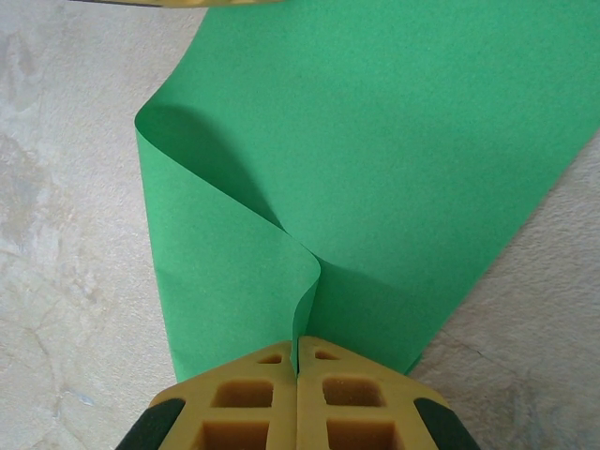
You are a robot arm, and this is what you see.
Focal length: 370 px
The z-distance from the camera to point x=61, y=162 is 14 centimeters.
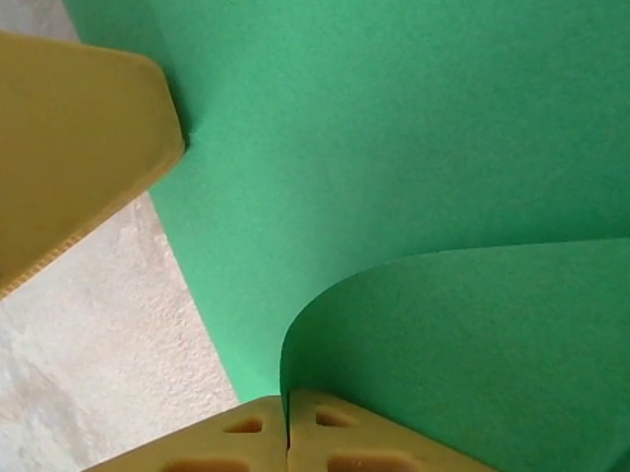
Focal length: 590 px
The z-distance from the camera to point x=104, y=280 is 14 centimeters.
